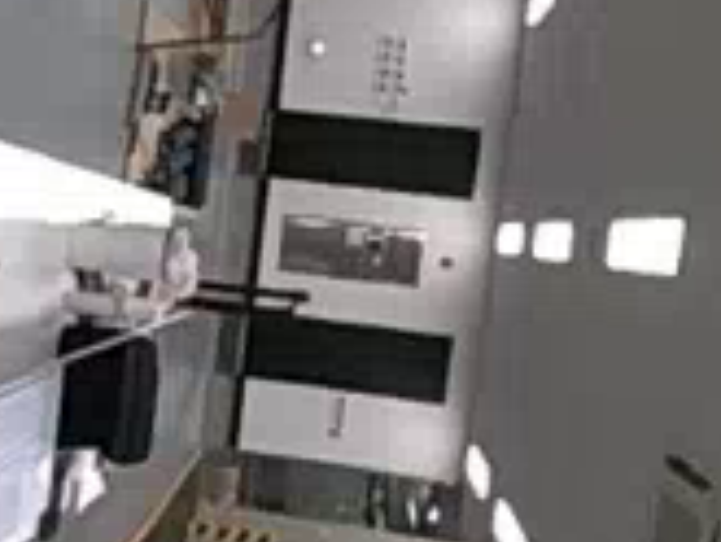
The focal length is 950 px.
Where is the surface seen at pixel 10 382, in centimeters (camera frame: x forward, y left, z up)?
(125.2, 48.4, -15.5)

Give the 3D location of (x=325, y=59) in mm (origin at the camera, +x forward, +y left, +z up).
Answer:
(9183, 368, 2035)

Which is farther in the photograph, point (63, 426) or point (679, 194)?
point (679, 194)

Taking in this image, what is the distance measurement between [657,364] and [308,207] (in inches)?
187.78

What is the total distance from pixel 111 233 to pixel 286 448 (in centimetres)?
783.1

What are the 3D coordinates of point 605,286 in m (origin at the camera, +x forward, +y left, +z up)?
(6.123, -1.465, -0.098)

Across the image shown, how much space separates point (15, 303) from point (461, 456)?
8.181 metres

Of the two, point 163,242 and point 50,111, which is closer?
point 163,242

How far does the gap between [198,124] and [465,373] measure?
4273 mm

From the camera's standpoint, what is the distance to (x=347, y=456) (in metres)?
9.114

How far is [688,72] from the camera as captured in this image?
5156mm

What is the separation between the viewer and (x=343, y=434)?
359.72 inches

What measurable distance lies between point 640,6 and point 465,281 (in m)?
3.561

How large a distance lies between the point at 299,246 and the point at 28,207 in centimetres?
795.9

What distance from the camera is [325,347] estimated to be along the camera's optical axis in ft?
30.152

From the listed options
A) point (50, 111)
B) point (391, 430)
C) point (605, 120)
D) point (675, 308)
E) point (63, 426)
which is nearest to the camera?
point (63, 426)

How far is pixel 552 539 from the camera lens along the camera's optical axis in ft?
20.907

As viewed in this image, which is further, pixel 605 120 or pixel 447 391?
pixel 447 391

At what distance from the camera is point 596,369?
19.708 feet

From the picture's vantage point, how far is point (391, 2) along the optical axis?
918.5 centimetres

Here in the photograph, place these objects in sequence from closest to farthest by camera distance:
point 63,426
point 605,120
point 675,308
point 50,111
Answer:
point 63,426 < point 50,111 < point 675,308 < point 605,120

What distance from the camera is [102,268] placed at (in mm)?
1465

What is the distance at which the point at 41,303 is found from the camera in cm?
136.9
